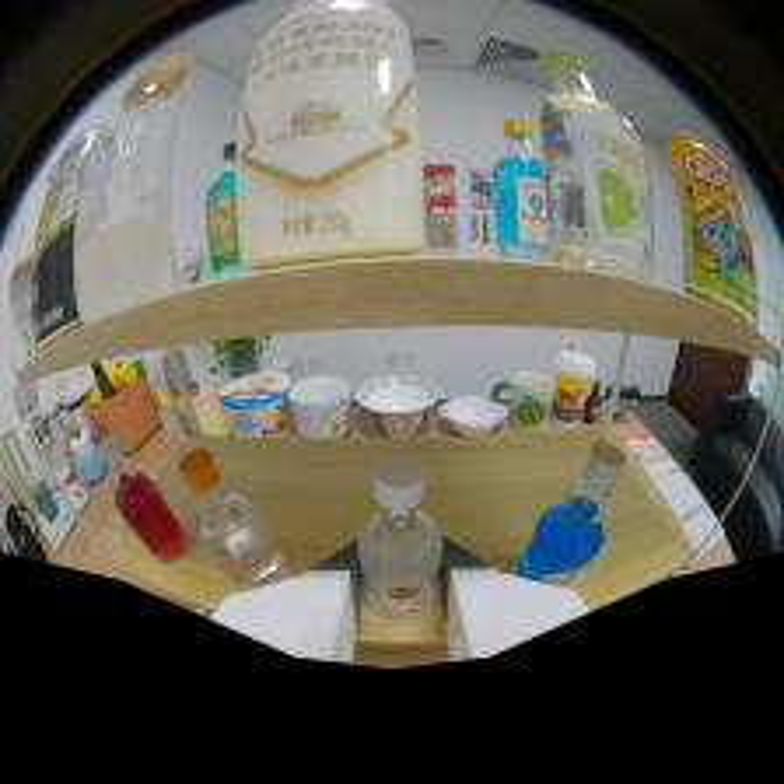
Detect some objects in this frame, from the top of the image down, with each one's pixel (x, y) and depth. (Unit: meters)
1. blue liquid bottle: [519, 176]; 0.126 m
2. blue liquid bottle: [222, 204]; 0.140 m
3. instant noodle cup: [575, 372]; 0.507 m
4. green and white mug: [526, 397]; 0.533 m
5. white patterned bowl: [397, 404]; 0.563 m
6. instant noodle cup: [253, 404]; 0.496 m
7. white patterned bowl: [474, 414]; 0.574 m
8. blue liquid bottle: [568, 533]; 0.113 m
9. clear bottle with orange cap: [236, 533]; 0.121 m

